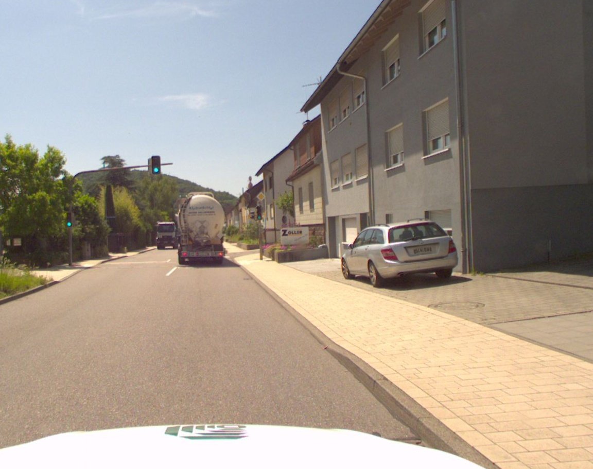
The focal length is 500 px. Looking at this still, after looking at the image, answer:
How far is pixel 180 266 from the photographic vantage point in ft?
85.7

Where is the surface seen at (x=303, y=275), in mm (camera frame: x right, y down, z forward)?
(93, 1389, 17241)

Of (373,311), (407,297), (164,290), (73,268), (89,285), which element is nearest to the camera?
(373,311)

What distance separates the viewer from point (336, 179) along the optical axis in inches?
975

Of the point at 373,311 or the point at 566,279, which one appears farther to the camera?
the point at 566,279

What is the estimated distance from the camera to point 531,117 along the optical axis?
1270cm

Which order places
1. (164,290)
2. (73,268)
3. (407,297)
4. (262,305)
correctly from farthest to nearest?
(73,268), (164,290), (262,305), (407,297)

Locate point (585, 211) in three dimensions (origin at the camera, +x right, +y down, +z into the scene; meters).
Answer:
(6.35, -0.52, 12.94)

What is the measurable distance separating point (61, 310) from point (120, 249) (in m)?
38.9

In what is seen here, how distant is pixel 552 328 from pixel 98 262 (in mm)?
28299

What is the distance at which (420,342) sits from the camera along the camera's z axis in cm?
650

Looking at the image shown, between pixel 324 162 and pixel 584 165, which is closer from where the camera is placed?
pixel 584 165

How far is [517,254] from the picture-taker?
12.7m

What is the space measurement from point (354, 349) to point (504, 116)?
27.5 ft

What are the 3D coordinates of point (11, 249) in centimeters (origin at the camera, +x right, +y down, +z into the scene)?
(-1654, 87, 2631)

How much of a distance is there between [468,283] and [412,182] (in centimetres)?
536

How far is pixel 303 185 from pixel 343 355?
25.8 metres

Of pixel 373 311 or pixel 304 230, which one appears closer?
pixel 373 311

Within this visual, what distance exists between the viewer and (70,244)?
87.7ft

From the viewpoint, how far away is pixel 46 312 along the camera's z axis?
31.5ft

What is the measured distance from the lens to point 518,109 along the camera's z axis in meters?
12.7

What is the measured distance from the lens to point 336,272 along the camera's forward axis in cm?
1777

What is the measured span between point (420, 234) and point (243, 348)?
22.4ft
